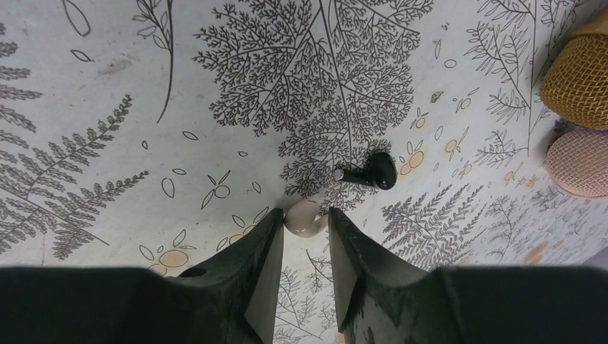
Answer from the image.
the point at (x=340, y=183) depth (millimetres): 156
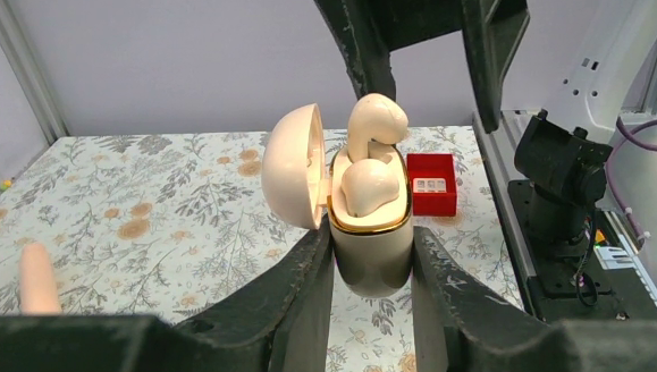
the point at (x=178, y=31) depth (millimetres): 788
